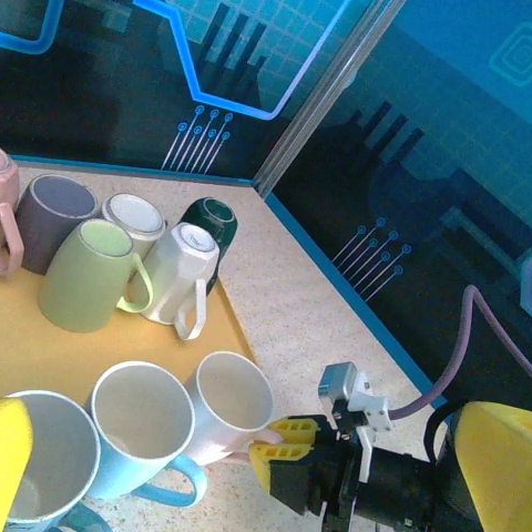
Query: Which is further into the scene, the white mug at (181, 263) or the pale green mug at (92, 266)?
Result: the white mug
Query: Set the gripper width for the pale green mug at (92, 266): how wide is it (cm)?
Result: 11.8 cm
